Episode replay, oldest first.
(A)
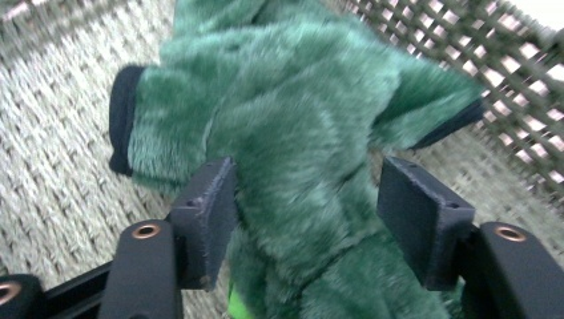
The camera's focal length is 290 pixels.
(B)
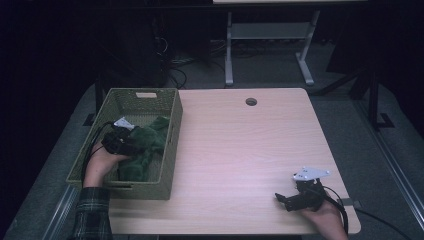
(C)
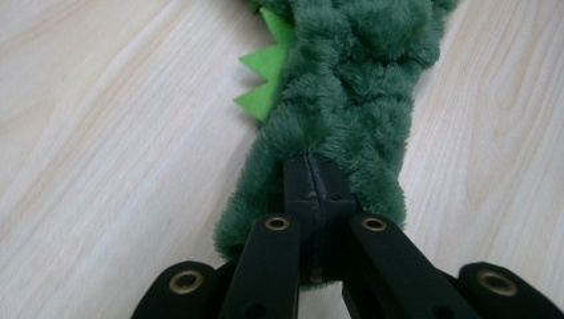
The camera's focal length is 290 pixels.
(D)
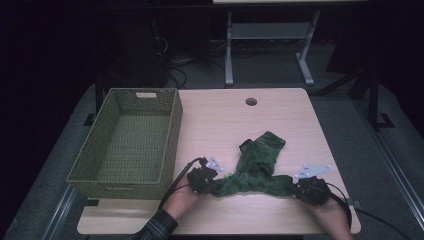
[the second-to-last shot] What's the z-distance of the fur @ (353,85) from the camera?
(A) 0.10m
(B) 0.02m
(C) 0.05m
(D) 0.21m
A
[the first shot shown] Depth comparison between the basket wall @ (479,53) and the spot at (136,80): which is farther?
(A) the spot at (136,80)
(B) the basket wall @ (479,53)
B
